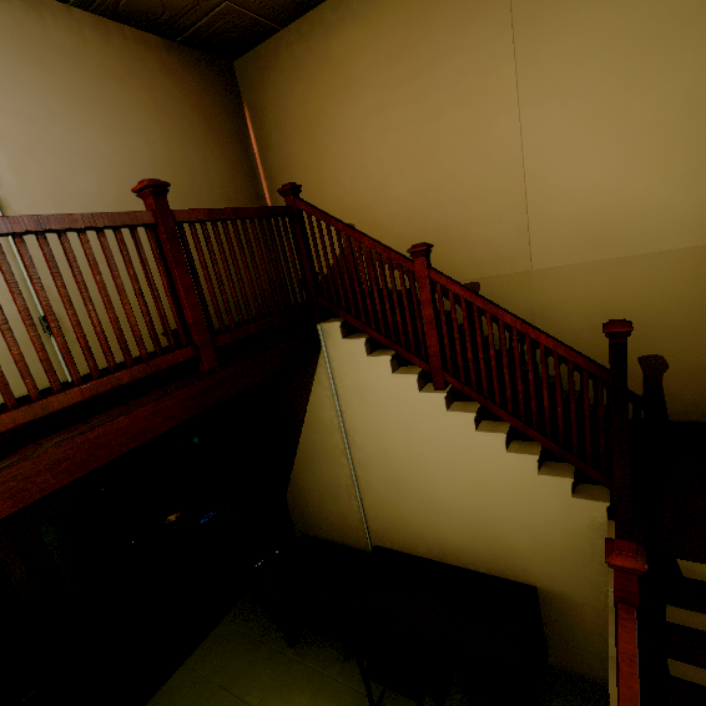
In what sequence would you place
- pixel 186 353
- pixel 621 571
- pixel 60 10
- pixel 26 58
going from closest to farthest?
pixel 621 571 < pixel 186 353 < pixel 26 58 < pixel 60 10

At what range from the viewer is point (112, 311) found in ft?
6.46

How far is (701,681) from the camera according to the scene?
201 centimetres

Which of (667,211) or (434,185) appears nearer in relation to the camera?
(667,211)

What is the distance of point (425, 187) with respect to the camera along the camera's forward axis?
4.00 m

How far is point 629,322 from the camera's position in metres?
2.31

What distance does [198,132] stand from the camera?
420 cm

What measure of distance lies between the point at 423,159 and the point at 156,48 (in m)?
2.73

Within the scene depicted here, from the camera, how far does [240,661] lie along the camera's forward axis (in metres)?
3.73

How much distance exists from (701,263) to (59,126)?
5058mm

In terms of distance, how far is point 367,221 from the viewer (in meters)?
4.41

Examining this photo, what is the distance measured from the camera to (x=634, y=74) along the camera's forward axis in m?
3.02

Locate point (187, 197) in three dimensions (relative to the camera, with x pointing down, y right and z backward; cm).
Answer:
(-156, -167, -404)

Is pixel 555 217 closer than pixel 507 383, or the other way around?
pixel 507 383

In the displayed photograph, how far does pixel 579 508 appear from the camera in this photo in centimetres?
267

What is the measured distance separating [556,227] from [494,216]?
0.54 m

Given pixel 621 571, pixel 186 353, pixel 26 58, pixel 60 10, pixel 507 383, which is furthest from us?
pixel 60 10

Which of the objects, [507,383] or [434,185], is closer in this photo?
[507,383]

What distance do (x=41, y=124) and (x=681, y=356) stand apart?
5.37 m

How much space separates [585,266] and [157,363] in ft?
11.4

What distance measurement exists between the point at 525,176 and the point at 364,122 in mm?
1677

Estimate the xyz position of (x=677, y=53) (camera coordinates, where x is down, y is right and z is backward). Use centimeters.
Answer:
(-206, 223, -288)

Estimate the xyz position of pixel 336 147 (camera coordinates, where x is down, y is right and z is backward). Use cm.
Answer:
(-218, -18, -434)
